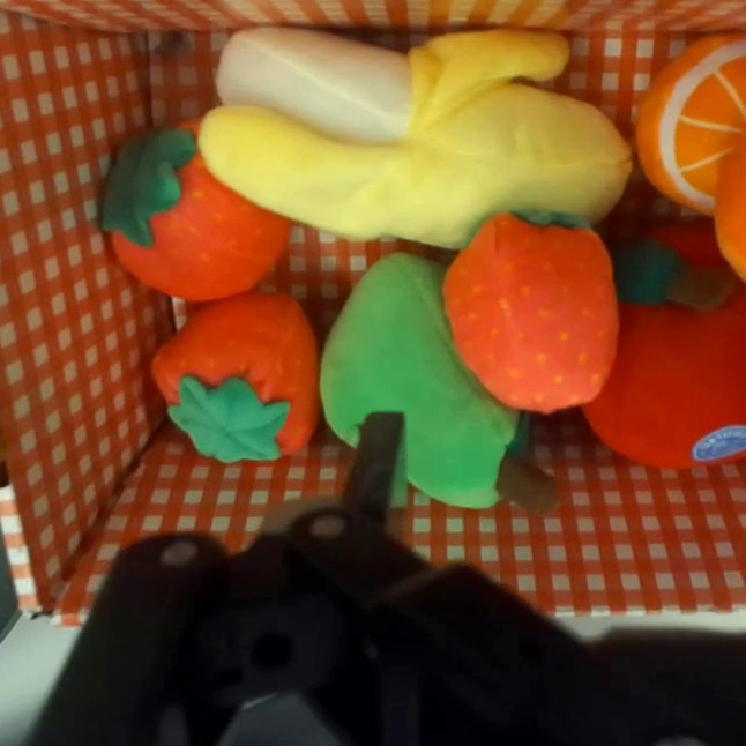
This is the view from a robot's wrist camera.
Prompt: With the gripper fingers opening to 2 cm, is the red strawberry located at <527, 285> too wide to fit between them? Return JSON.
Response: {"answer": true}

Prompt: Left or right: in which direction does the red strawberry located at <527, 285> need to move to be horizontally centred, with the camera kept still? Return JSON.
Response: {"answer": "left"}

